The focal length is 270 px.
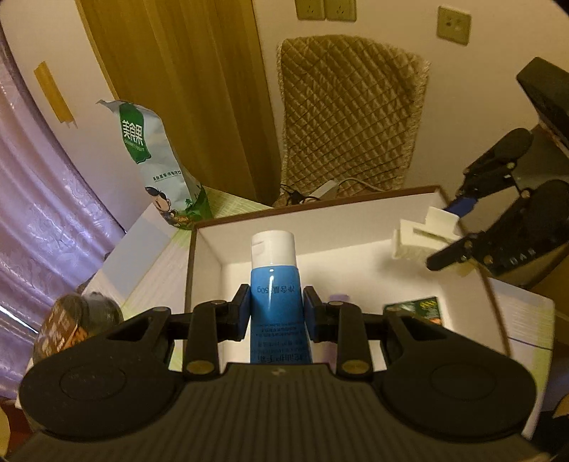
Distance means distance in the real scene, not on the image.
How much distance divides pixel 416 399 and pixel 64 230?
1493mm

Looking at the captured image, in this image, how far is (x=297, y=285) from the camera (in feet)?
0.477

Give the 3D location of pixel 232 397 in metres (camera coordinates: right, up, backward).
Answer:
(-0.010, -0.038, -0.050)

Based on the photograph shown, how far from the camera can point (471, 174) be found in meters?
0.204

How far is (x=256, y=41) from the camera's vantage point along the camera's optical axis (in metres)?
0.678

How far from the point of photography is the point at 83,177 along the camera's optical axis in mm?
1014

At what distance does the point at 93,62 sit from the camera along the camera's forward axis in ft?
1.098

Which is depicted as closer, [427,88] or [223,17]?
[223,17]

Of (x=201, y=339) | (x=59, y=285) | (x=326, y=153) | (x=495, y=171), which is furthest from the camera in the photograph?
(x=59, y=285)

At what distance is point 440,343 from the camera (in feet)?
0.208

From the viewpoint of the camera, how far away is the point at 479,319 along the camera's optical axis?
23.6cm

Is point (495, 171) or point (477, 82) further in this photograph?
point (477, 82)

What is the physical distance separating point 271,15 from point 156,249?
2.351 ft

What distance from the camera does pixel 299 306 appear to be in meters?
0.139

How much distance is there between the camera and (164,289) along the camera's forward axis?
41.6cm

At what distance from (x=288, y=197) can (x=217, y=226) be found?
23.19 inches

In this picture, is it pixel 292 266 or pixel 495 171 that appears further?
pixel 495 171

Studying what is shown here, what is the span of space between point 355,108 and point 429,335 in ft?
2.351

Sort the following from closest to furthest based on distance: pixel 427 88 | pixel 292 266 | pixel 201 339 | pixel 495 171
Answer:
pixel 201 339
pixel 292 266
pixel 495 171
pixel 427 88

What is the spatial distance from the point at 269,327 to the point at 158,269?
0.379 meters

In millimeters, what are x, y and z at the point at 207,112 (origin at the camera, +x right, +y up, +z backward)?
(-186, 301, -634)

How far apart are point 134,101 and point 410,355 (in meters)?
0.572

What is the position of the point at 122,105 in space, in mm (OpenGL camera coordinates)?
(-221, 172, -300)
